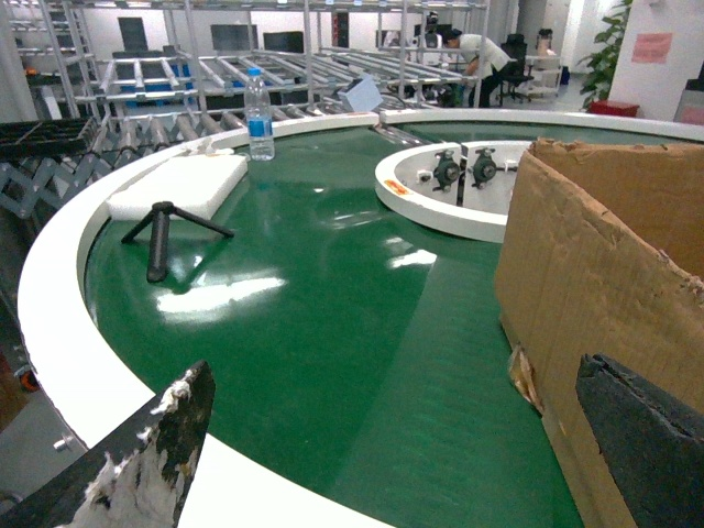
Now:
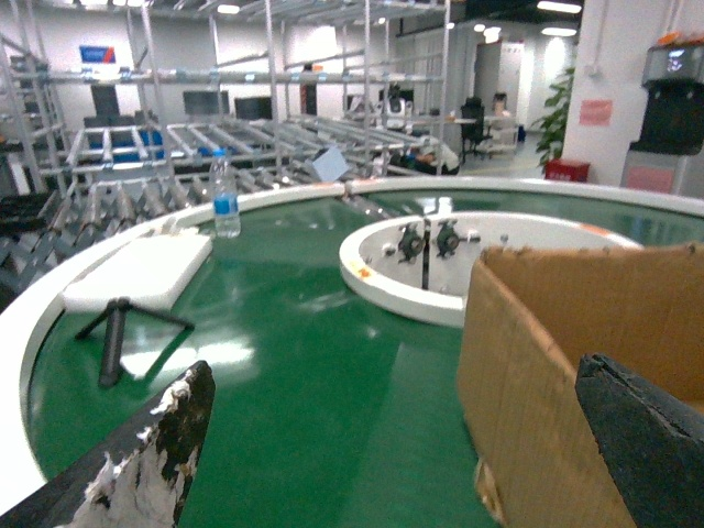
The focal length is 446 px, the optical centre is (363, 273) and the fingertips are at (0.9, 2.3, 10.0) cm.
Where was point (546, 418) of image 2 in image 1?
[593, 283]
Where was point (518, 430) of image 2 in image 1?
[561, 305]
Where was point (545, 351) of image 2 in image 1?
[598, 217]
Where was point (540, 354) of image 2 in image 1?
[592, 222]
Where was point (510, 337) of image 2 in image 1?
[559, 216]
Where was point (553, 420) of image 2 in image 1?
[602, 283]
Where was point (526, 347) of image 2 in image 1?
[576, 220]
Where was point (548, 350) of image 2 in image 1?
[602, 215]
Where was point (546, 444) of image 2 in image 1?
[591, 308]
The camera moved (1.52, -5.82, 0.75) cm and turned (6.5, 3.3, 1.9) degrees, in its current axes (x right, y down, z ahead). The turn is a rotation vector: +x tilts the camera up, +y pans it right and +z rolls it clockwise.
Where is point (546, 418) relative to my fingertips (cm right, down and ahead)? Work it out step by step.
Match in image 1: (593, 283)
Lens distortion: small
With the camera's turn undone = (593, 283) rotated by (-6.5, -3.3, -1.9) degrees = (564, 326)
Shift in y = 326 - 418 = -92 px
Pixels from centre = 326 - 273 = 53 px
Depth = (focal length · move down - pixels from centre · move ahead) / shift = (446 · (-5.82) - 53 · 0.75) / (-92) = (-2595.72 - 39.75) / (-92) = -2635.47 / (-92) = 28.6 cm
Right of the camera = (x - centre x) · depth / focal length = (546 - 363) · 28.6 / 446 = 11.7 cm
Down from the camera = (y - centre y) · depth / focal length = (418 - 273) · 28.6 / 446 = 9.3 cm
From the fingertips = (right, down, depth) - fingertips = (11.7, 9.3, 28.6) - (0.9, 2.3, 10.0) = (10.8, 7.0, 18.6) cm
Would closing now pinch that exact spot? no
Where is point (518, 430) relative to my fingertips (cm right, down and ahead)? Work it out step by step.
Match in image 1: (561, 305)
Lens distortion: small
With the camera's turn undone = (561, 305) rotated by (-6.5, -3.3, -1.9) degrees = (535, 349)
Shift in y = 349 - 430 = -81 px
Pixels from centre = 349 - 273 = 76 px
Depth = (focal length · move down - pixels from centre · move ahead) / shift = (446 · (-5.82) - 76 · 0.75) / (-81) = (-2595.72 - 57) / (-81) = -2652.72 / (-81) = 32.7 cm
Right of the camera ≈ 11.5 cm
Down from the camera ≈ 11.7 cm
From the fingertips = (right, down, depth) - fingertips = (11.5, 11.7, 32.7) - (0.9, 2.3, 10.0) = (10.6, 9.4, 22.7) cm
Would closing now pinch that exact spot? no
